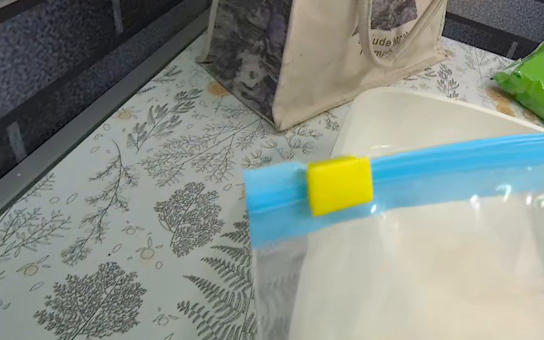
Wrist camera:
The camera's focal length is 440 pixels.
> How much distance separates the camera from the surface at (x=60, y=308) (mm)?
Estimated at 366 mm.
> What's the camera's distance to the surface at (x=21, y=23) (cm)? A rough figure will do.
It's about 43 cm away.
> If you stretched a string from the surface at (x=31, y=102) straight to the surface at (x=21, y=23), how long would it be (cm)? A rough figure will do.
Roughly 7 cm.
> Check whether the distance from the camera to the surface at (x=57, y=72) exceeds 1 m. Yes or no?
no
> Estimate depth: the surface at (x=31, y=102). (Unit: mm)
Approximately 474 mm.
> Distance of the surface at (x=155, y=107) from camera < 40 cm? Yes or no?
no
